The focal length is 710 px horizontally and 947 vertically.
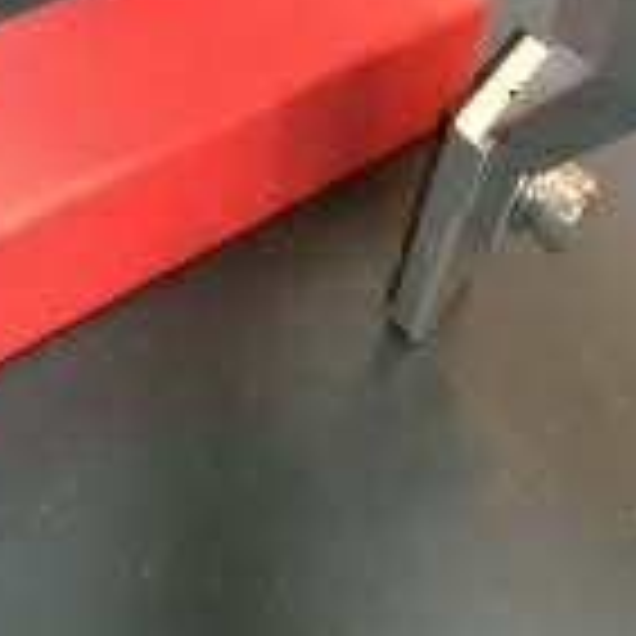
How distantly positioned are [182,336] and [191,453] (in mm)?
18

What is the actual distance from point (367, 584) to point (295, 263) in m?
0.048

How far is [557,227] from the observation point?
120 millimetres

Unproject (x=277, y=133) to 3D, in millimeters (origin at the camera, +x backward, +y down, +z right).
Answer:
(-126, -25, -7)

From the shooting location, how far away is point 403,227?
0.478 feet

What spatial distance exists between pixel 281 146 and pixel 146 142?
27 millimetres

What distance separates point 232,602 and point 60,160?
58mm

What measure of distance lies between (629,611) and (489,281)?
0.048 meters

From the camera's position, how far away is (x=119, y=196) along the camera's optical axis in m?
0.112

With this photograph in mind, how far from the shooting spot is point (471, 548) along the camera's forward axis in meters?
0.117

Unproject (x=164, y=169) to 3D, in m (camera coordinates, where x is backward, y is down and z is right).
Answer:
(-0.114, -0.019, -0.025)

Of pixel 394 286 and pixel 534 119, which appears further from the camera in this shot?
pixel 394 286

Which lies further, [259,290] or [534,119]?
[259,290]

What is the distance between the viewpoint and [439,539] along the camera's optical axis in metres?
0.117

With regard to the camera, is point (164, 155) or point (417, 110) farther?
point (417, 110)

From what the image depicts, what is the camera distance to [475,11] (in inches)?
5.58

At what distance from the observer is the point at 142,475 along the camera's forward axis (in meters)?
0.114

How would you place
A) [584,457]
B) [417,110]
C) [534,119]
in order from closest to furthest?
[534,119]
[584,457]
[417,110]

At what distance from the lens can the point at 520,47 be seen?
0.115 meters

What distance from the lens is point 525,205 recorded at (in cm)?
12.1

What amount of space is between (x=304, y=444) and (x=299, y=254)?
0.031m

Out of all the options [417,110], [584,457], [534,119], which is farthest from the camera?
[417,110]

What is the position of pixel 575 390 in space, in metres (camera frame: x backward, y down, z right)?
(-0.133, 0.009, 0.045)
